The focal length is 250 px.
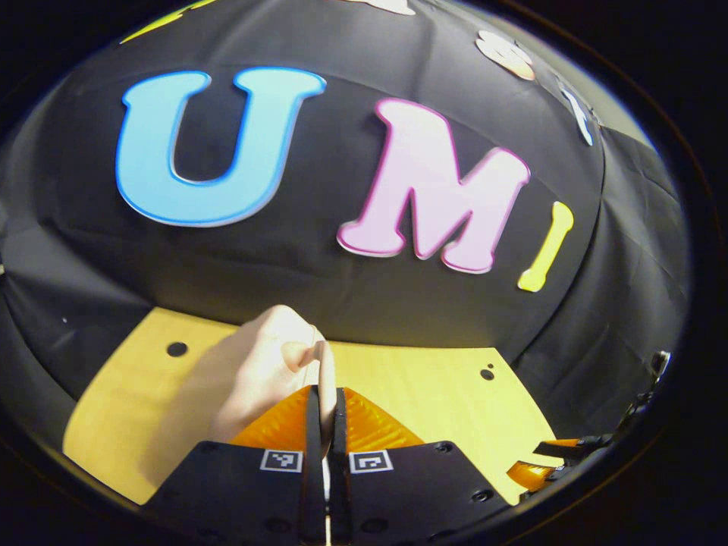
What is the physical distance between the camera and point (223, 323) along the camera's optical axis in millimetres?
558

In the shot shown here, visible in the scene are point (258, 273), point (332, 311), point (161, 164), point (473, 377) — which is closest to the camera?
point (161, 164)

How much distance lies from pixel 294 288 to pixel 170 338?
0.362 meters

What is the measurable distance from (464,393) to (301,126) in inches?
31.14

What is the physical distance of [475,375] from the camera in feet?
2.146

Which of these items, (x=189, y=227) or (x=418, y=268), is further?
(x=418, y=268)

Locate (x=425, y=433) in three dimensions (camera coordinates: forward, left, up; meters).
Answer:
(0.432, -0.153, -0.407)

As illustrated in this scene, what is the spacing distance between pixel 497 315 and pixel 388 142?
61.2cm

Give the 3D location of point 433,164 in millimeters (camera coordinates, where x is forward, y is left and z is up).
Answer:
(367, -122, 205)

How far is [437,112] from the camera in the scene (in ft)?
1.038

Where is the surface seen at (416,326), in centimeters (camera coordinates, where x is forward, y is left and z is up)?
(61.8, -13.9, -15.6)

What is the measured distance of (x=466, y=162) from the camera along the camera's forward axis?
37.3 cm

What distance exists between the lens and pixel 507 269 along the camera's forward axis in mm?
548

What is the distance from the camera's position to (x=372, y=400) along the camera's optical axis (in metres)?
0.505

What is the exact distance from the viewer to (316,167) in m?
0.339

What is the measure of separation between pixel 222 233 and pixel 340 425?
0.384 meters

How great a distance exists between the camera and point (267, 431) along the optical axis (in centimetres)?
7.3

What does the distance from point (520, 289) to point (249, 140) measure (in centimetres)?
74.7

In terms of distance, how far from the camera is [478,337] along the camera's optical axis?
2.330 feet

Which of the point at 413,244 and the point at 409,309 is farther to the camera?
the point at 409,309

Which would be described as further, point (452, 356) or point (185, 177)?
point (452, 356)

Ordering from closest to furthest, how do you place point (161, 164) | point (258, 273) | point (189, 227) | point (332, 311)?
point (161, 164)
point (189, 227)
point (258, 273)
point (332, 311)

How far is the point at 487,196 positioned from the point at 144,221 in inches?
25.16
